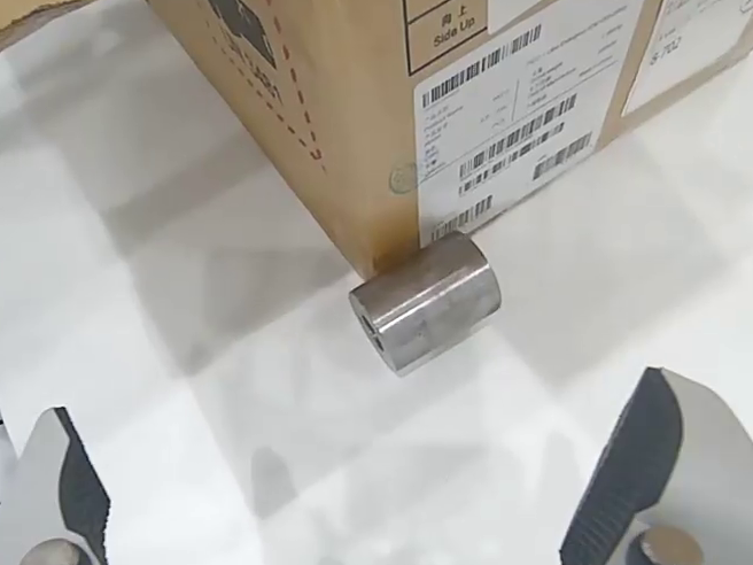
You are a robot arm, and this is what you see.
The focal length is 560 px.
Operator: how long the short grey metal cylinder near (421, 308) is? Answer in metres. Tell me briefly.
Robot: My estimate is 0.058 m.
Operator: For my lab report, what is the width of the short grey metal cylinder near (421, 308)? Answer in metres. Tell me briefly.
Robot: I'd put it at 0.040 m.
